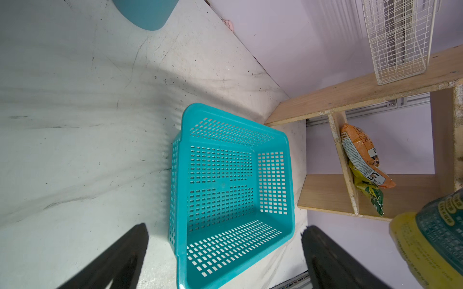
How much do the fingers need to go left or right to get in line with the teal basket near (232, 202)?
Right by 0.011 meters

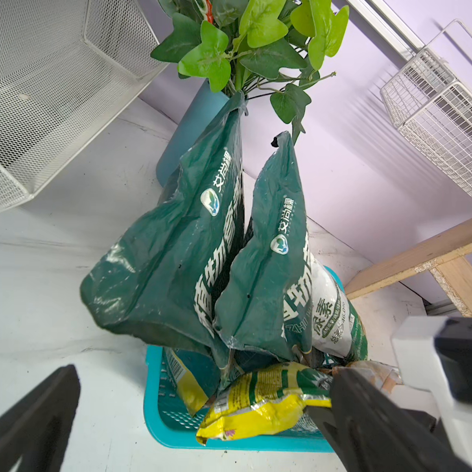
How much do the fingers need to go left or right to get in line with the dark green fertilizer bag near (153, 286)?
Left by 0.027 meters

